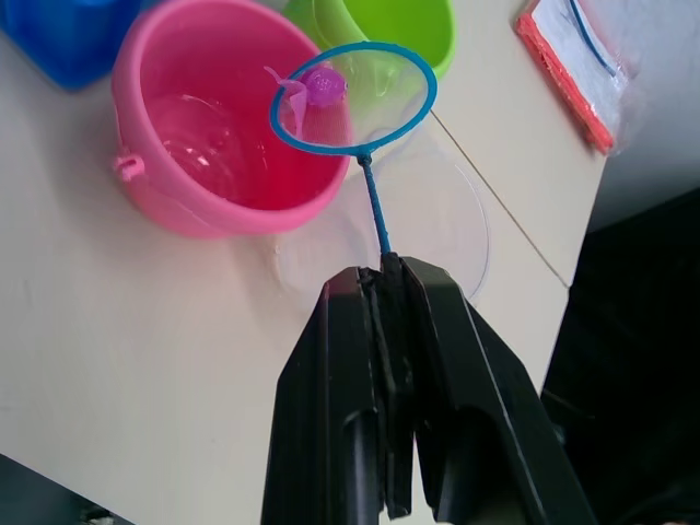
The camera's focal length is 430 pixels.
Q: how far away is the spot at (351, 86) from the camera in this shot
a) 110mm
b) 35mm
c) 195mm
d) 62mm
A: c)
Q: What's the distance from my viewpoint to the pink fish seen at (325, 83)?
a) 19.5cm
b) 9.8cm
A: a)
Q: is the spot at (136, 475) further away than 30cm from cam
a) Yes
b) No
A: b)
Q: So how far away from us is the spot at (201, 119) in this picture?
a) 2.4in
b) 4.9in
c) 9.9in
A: c)
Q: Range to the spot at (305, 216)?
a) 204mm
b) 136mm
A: a)
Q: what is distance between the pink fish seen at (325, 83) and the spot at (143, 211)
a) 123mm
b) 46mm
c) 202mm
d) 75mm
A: a)
